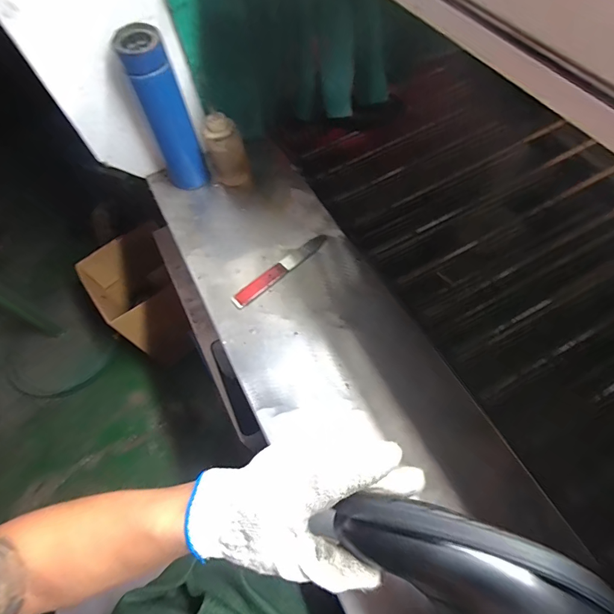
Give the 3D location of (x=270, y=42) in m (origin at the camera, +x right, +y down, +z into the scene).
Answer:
(-0.057, -0.416, 0.606)

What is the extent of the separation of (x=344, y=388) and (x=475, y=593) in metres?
0.261

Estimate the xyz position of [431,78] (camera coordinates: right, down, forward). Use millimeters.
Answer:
(233, -426, 719)

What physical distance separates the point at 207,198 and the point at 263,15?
0.283 m

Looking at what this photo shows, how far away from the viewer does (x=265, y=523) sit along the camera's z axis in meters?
0.265

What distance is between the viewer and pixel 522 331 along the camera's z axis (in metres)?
0.523

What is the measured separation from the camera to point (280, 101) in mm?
671

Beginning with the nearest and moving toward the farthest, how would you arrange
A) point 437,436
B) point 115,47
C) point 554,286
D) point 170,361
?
point 437,436
point 115,47
point 554,286
point 170,361

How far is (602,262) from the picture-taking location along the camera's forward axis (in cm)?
55.3

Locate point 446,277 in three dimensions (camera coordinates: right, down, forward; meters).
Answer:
(0.207, -0.043, 0.574)

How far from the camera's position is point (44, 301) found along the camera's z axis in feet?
4.643

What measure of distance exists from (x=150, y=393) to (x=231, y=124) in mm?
949

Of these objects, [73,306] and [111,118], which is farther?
[73,306]

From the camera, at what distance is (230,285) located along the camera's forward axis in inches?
22.03

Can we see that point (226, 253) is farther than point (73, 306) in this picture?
No

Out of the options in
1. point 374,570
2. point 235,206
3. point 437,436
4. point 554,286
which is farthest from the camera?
point 235,206

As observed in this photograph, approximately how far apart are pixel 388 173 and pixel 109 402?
1121 mm

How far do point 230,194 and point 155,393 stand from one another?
0.830 metres

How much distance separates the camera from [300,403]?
0.463m

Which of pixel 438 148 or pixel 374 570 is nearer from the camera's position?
pixel 374 570

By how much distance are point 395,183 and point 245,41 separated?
324 millimetres

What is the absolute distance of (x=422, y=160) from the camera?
0.691 m

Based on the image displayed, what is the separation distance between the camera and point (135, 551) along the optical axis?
322mm
